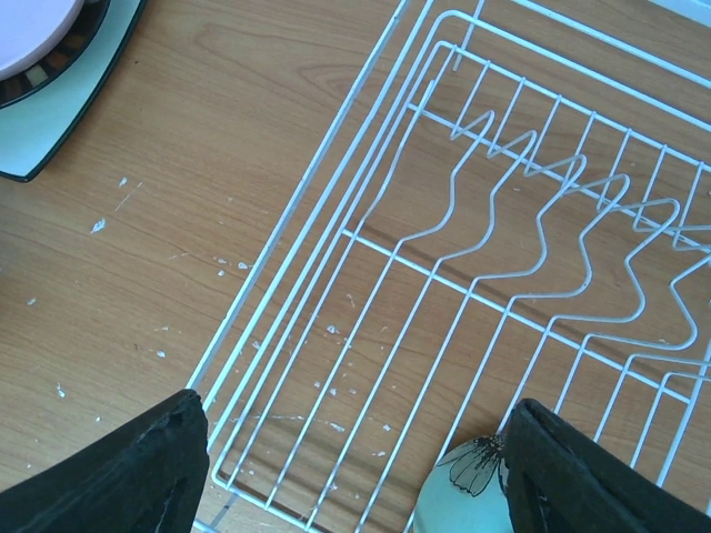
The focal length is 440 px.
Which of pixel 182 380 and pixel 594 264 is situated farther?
pixel 594 264

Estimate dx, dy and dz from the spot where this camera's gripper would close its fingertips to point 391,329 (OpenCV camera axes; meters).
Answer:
(0.025, 0.015, 0.223)

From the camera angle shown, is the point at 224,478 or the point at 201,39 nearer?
the point at 224,478

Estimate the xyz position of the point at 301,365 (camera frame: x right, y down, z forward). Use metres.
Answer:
(-0.038, 0.073, 0.312)

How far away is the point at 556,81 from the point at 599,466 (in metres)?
0.38

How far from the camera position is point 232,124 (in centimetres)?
34.6

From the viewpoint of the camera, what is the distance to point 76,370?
0.31m

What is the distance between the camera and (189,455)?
3.48 inches

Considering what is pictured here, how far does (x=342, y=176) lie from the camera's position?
0.34 meters

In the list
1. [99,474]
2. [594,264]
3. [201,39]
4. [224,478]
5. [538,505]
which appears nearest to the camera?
[99,474]

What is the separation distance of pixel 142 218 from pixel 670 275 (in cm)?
40.8

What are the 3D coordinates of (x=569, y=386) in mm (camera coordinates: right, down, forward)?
(156, 90, 315)

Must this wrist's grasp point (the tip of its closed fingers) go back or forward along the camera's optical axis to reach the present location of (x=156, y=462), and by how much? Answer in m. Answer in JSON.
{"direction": "back", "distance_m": 0.021}

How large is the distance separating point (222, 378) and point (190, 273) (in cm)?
8.7

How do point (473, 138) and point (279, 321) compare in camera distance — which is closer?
point (279, 321)

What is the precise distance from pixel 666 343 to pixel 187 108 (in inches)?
16.26

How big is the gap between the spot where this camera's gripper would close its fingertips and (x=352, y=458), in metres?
0.23

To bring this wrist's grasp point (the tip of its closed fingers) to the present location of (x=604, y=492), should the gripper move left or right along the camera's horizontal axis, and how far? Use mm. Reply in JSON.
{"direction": "right", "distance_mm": 34}

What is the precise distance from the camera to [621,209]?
0.34 m

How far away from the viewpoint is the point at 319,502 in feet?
0.96

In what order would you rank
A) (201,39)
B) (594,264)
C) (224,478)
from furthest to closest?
(201,39) → (594,264) → (224,478)

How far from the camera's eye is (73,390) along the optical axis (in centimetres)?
30.3

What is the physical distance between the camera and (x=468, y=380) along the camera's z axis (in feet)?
1.03

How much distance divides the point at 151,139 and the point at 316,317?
0.630 feet

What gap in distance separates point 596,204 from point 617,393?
0.473 ft

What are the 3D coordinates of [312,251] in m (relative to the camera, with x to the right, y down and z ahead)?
(-0.032, -0.010, 0.327)

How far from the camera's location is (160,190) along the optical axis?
0.33 metres
